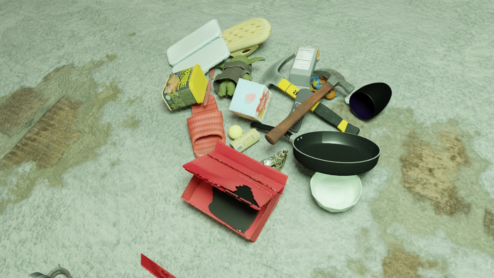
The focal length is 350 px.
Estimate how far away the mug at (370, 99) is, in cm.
97.7
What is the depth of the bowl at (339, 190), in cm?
83.7
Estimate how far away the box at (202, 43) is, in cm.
115.1
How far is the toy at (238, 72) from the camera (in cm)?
107.2
